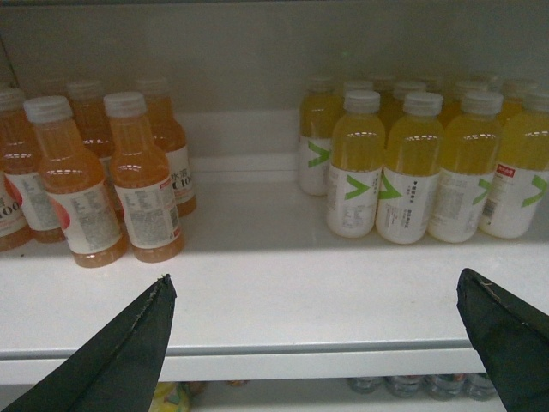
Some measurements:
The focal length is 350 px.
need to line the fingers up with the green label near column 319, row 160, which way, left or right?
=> right
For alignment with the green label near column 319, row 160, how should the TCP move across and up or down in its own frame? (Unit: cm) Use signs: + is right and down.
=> 4.3, 11.4
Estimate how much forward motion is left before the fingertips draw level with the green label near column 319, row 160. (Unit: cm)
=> 38.1
